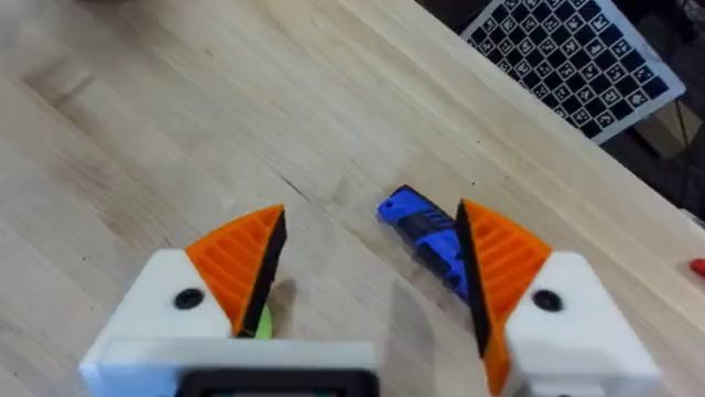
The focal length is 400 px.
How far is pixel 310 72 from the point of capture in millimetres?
457

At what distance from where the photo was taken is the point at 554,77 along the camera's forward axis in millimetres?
1337

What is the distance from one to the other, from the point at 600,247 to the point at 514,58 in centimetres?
113.3

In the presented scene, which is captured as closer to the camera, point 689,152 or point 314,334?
point 314,334

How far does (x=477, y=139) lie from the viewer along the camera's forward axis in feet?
1.569

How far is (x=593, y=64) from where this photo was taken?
124.4cm

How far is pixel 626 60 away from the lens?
1181 millimetres

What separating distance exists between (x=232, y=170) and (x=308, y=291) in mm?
138

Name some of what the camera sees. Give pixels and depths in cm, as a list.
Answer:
- checkerboard sheet (573, 55): 127.9 cm

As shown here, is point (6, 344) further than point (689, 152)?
No

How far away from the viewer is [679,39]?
82.63 inches

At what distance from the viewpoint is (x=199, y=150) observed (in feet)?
1.283

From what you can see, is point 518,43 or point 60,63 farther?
point 518,43

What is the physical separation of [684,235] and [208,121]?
576 millimetres

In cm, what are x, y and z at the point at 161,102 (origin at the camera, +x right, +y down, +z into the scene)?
(-19.5, -9.1, 40.1)

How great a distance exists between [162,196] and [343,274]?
0.180 meters

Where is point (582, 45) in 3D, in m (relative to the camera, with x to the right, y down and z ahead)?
(0.701, -0.459, 1.254)

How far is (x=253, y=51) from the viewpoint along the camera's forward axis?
45.0 centimetres
